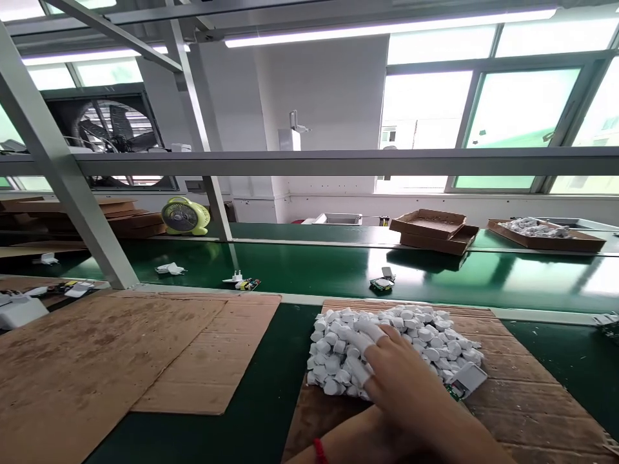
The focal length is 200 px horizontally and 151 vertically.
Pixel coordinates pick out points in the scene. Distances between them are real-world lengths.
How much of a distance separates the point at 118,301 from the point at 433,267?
1051 millimetres

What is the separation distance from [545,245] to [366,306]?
3.042ft

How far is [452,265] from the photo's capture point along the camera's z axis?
763mm

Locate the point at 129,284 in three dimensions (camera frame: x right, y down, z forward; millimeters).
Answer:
(-510, 200, 644)

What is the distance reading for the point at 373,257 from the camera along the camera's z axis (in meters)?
2.66

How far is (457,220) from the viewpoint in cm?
97.8

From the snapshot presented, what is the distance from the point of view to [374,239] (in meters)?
1.12

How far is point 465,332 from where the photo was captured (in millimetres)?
374

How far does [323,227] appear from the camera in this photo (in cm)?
128.3

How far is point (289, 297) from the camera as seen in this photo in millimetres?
530

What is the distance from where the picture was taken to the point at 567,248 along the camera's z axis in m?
0.73

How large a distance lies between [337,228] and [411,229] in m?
0.47

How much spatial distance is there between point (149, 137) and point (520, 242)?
148.88 inches

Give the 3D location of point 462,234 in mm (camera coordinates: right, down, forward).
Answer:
(940, 18, 1137)

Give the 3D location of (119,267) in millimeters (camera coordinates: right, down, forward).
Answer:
(-509, 128, 614)

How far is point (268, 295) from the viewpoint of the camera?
543 mm
